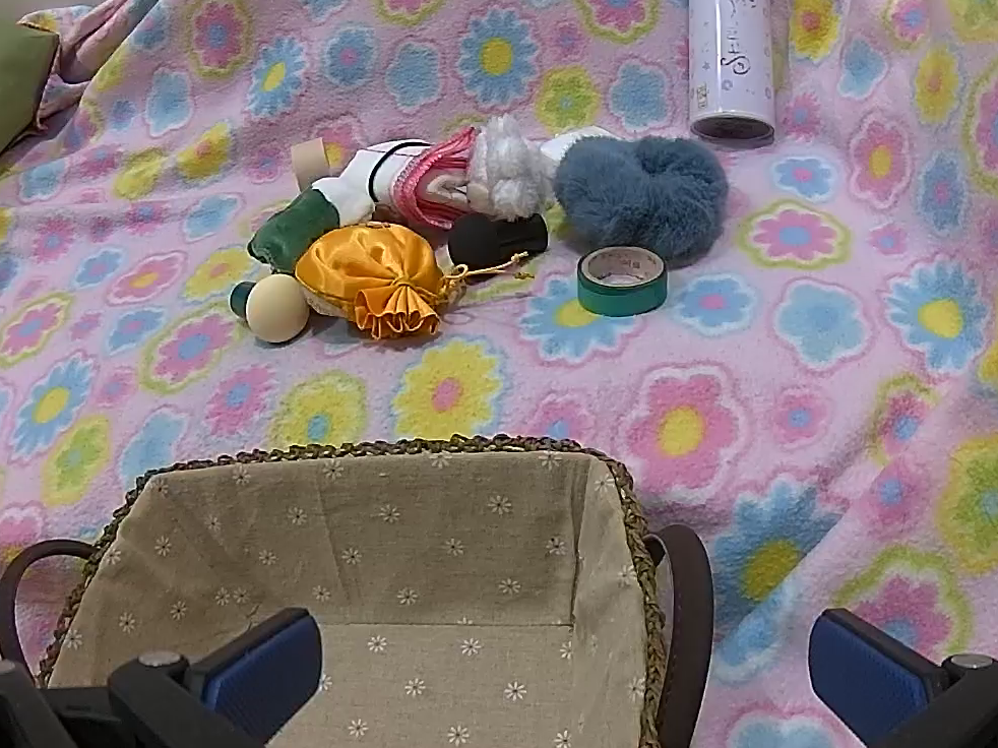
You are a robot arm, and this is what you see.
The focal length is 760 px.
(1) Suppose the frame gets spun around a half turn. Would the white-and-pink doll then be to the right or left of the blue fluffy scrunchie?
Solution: right
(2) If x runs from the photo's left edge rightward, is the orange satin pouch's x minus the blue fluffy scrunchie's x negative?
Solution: yes
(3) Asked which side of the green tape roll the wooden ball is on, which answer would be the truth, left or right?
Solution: left
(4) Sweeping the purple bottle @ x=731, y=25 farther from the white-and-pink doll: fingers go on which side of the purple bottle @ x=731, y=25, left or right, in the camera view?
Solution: left
